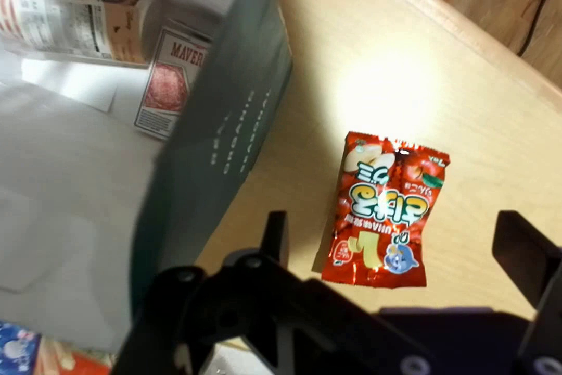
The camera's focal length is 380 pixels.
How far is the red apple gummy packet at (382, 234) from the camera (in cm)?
36.5
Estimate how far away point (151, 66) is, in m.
0.333
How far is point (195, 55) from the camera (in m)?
0.334
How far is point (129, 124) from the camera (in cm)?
34.4
